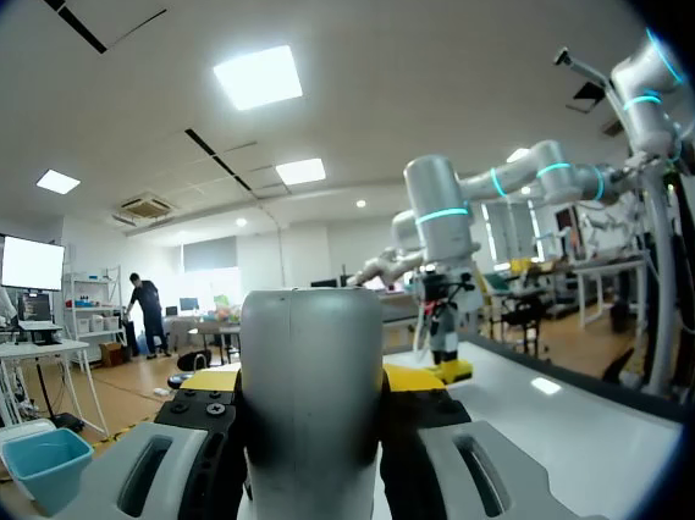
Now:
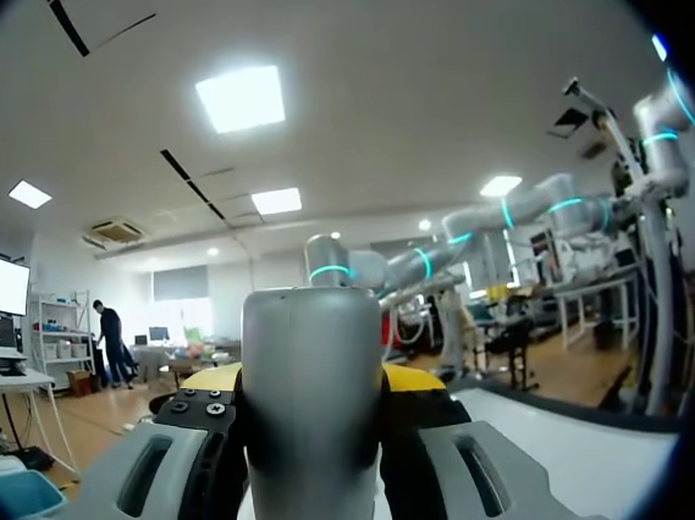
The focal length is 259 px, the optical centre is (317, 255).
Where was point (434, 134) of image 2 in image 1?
[451, 105]
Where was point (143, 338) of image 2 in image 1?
[174, 309]
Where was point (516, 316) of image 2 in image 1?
[530, 288]
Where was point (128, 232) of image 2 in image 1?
[157, 208]
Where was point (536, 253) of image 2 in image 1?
[560, 228]
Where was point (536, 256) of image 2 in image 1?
[560, 232]
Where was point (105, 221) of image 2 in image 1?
[134, 199]
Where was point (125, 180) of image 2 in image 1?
[152, 159]
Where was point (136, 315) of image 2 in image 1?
[169, 286]
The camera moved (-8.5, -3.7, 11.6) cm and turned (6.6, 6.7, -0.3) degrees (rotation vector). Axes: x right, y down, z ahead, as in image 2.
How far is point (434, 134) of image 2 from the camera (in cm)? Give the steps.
Match in image 1: (451, 105)
Lens distortion: too large to triangulate
Estimated depth ≈ 234.2 cm
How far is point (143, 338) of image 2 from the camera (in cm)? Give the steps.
Match in image 1: (174, 309)
Lens distortion: too large to triangulate
Estimated depth ≈ 406.1 cm
